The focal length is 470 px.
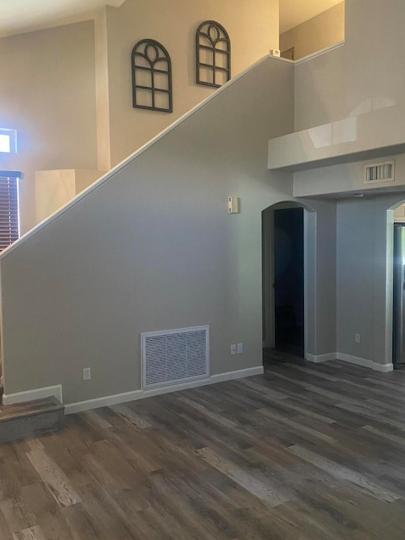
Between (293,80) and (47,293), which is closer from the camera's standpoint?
(47,293)

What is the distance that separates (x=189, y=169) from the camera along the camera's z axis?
5130 millimetres

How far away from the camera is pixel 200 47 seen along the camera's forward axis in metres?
6.65

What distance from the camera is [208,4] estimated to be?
264 inches

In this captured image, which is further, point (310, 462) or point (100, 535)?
point (310, 462)

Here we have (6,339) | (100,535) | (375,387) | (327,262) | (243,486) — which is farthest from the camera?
(327,262)

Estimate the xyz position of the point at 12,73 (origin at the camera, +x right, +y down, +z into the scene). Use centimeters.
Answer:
(-223, -231, 556)

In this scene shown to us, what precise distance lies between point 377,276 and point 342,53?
261 cm

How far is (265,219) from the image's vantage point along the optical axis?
704cm

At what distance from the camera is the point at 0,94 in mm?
5499

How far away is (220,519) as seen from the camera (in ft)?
9.17

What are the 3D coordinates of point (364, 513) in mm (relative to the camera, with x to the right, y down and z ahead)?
(970, 1460, 2854)

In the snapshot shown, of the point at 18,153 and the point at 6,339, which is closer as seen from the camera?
the point at 6,339

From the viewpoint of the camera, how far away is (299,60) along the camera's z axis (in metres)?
5.76

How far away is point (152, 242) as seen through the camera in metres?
4.93

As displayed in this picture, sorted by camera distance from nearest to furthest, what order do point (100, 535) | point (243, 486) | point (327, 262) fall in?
point (100, 535) → point (243, 486) → point (327, 262)

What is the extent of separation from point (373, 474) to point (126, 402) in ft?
8.08

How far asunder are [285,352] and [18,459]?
4.25 metres

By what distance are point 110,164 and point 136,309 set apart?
6.96ft

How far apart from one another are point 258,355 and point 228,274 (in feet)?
3.67

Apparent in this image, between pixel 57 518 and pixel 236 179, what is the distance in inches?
152

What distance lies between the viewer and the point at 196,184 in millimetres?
5188

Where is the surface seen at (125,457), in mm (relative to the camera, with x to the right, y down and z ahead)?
(-591, 1427, 3609)
